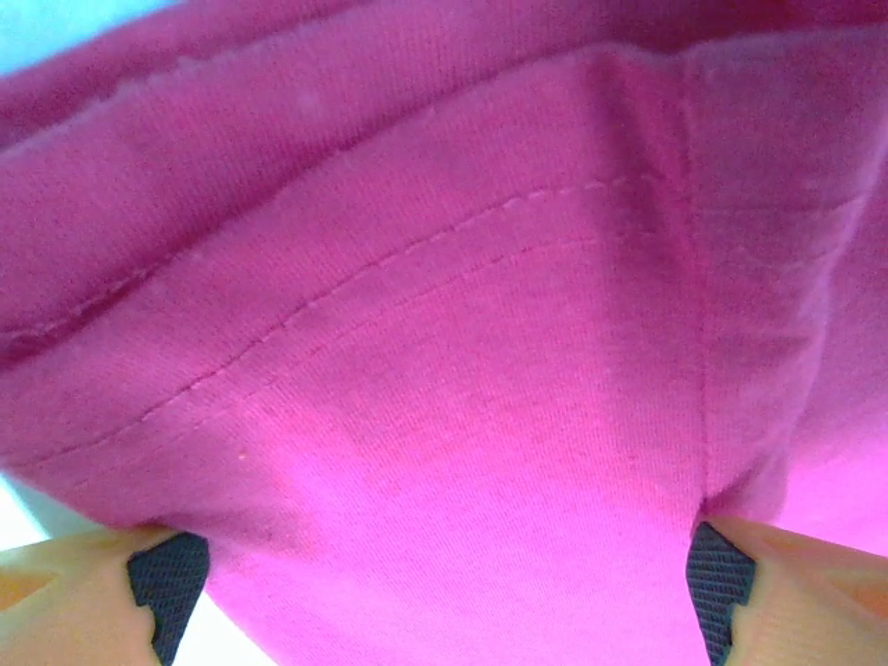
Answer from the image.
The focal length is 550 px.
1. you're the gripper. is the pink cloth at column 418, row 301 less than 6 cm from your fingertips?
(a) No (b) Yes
b
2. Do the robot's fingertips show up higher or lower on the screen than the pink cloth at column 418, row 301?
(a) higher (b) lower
b
